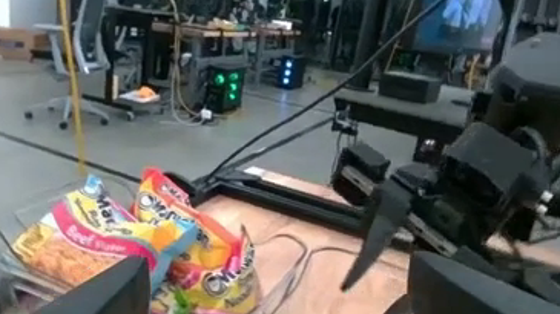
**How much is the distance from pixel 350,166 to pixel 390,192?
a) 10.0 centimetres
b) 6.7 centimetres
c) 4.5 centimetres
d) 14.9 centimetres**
c) 4.5 centimetres

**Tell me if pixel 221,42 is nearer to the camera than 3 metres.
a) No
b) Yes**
a) No

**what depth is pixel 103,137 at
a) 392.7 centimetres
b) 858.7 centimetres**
a) 392.7 centimetres

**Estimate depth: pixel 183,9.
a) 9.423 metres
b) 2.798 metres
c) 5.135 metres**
c) 5.135 metres

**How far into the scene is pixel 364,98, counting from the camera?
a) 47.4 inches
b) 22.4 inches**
a) 47.4 inches

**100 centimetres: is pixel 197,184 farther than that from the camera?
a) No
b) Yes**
a) No

